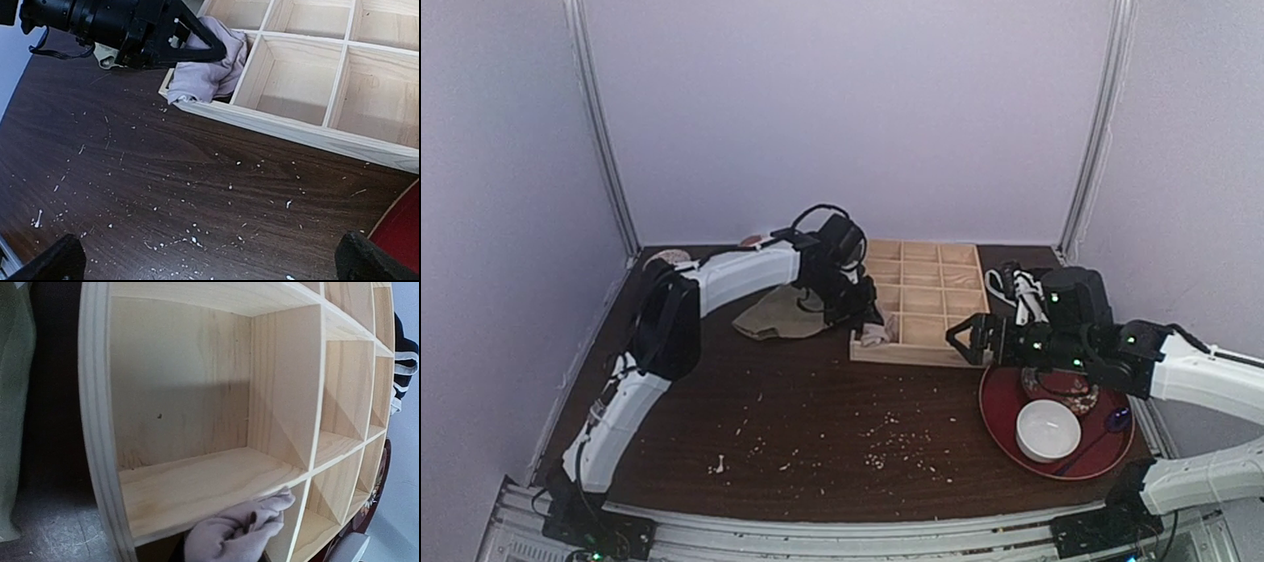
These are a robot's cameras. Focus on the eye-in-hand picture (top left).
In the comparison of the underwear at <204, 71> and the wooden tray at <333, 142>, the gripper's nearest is the wooden tray.
